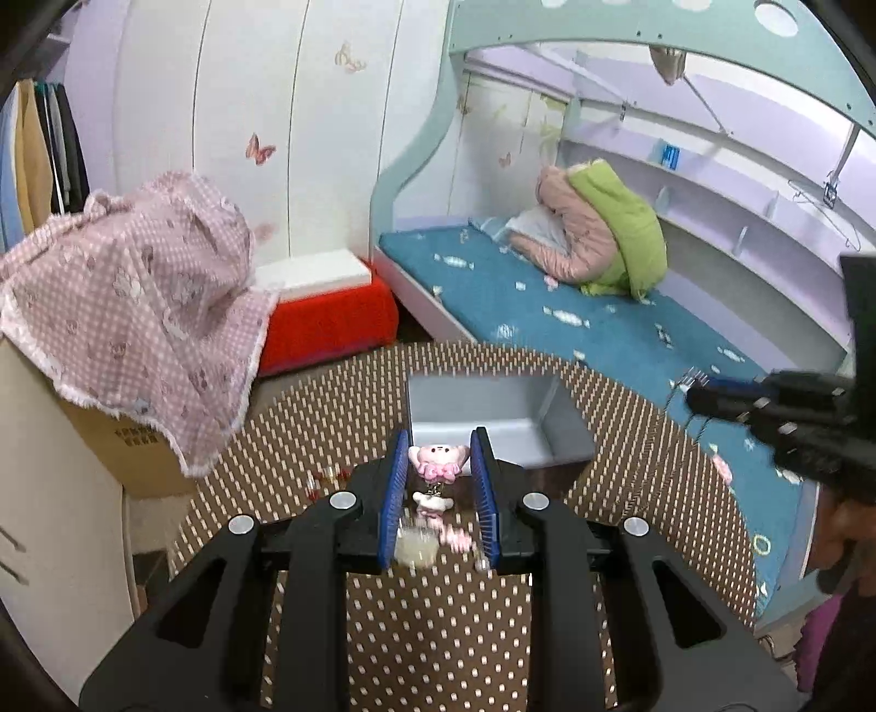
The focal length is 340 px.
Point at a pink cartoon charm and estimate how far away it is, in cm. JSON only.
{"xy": [439, 463], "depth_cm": 11.6}
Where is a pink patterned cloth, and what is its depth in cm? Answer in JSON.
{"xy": [159, 354], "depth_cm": 51.3}
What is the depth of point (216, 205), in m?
0.81
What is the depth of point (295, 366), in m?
1.25
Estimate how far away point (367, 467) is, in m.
0.09
